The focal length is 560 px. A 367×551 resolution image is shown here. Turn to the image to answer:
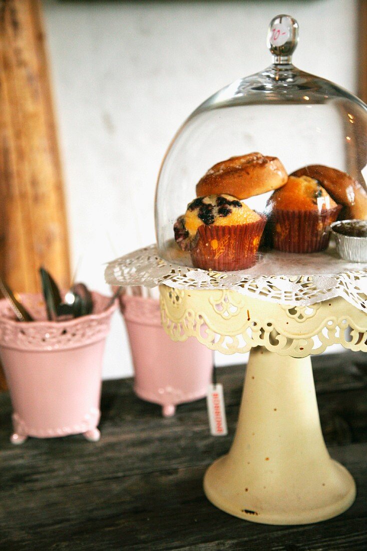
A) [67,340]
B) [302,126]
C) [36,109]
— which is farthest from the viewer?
[36,109]

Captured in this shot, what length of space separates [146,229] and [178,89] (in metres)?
0.39

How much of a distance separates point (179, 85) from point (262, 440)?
108 cm

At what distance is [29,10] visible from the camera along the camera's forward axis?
1.34m

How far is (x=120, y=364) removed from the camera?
171 centimetres

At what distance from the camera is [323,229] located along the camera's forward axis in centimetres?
68

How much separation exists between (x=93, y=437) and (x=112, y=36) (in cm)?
104

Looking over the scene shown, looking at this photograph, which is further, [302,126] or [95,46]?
[95,46]

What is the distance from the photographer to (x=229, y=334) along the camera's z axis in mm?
635

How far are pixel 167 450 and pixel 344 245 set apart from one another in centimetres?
43

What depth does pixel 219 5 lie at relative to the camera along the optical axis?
1487mm

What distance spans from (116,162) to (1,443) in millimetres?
887

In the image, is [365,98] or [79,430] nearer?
[79,430]

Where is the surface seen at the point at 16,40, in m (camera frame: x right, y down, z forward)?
(-0.39, -0.56, 1.34)

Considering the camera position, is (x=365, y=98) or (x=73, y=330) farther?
(x=365, y=98)

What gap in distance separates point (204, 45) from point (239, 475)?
116cm

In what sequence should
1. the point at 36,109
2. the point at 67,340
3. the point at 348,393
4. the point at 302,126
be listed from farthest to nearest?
the point at 36,109 > the point at 348,393 > the point at 67,340 > the point at 302,126

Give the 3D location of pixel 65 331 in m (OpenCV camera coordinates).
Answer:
(-0.18, 0.08, 0.86)

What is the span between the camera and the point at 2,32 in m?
1.32

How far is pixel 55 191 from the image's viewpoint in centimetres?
149

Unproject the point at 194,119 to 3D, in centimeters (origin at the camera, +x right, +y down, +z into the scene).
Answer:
(1, -21, 76)

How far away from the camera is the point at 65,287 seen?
1.51 m

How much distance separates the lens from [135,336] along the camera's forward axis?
96 cm
